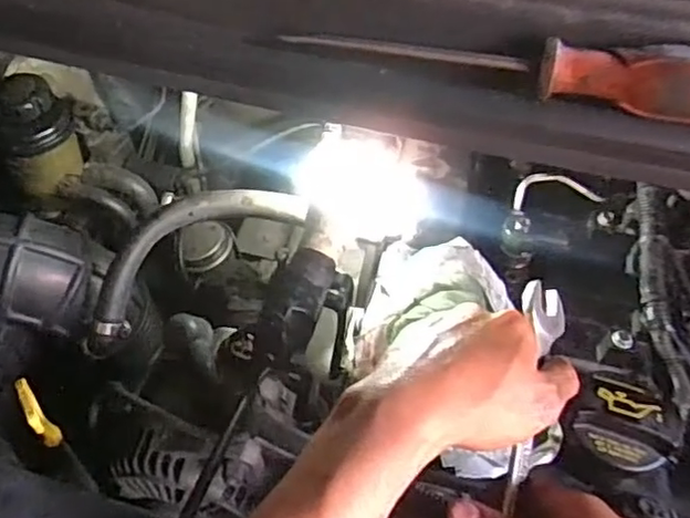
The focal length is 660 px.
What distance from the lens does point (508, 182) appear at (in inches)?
24.07

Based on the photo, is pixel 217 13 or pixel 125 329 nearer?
pixel 217 13

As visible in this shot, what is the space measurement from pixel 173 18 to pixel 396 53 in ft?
0.405

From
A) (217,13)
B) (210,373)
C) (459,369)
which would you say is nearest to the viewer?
(217,13)

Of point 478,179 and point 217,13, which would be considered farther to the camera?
point 478,179

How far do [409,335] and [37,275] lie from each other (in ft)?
1.041

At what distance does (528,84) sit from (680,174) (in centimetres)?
8.0

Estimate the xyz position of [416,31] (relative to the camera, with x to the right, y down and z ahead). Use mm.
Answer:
(34, -110, 316)

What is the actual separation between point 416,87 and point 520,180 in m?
0.296

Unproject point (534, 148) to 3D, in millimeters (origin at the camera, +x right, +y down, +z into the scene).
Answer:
(90, -54, 327)

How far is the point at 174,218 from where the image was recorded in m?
0.546

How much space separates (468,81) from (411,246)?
0.786 ft

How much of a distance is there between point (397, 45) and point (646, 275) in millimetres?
314

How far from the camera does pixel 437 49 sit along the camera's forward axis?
0.317 metres

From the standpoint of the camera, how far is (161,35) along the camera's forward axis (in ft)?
1.138

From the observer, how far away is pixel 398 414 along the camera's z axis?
1.123ft

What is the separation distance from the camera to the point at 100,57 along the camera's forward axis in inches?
14.38

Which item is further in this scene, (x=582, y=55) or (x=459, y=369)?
(x=459, y=369)

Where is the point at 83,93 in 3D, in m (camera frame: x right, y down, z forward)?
(-0.334, -0.211, 0.802)

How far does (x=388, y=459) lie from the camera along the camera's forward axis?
0.331 metres

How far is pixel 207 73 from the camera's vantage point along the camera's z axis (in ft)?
1.140

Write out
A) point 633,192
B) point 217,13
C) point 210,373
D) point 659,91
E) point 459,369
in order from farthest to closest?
1. point 633,192
2. point 210,373
3. point 459,369
4. point 217,13
5. point 659,91

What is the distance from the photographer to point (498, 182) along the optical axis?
61.5 cm
